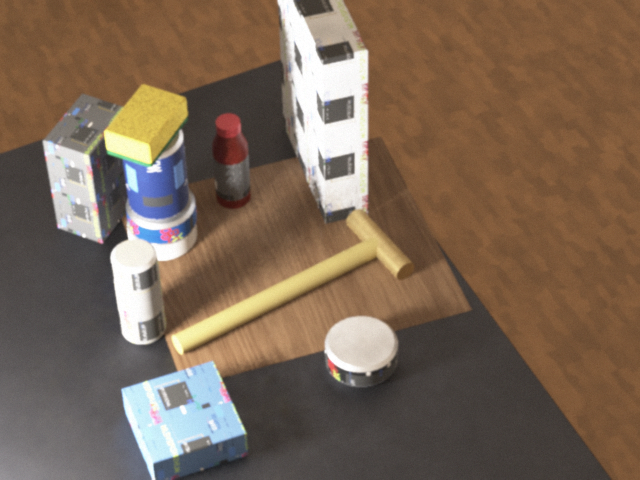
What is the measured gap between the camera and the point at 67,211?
230.0 centimetres

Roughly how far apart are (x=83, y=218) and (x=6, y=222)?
0.114 metres

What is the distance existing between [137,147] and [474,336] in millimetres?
457

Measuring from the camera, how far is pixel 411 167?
3.417 metres

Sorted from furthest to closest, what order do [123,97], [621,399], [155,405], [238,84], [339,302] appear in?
[123,97]
[621,399]
[238,84]
[339,302]
[155,405]

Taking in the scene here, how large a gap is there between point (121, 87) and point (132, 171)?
142.0 centimetres

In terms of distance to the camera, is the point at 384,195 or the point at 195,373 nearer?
the point at 195,373

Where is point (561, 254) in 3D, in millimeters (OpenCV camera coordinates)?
(426, 26, 3261)

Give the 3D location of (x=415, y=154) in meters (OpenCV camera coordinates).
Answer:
(0.178, -0.159, 3.440)

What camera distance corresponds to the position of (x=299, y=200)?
7.739 feet

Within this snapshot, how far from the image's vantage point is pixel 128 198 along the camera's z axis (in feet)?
7.375

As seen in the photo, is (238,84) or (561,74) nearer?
(238,84)

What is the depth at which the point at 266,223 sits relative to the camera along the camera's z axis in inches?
91.82

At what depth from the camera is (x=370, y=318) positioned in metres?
2.175

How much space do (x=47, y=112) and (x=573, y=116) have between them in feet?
3.288

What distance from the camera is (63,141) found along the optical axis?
2220 mm

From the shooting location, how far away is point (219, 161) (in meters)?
2.294

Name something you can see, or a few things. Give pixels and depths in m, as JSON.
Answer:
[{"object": "hammer", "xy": [303, 282], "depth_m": 2.232}]
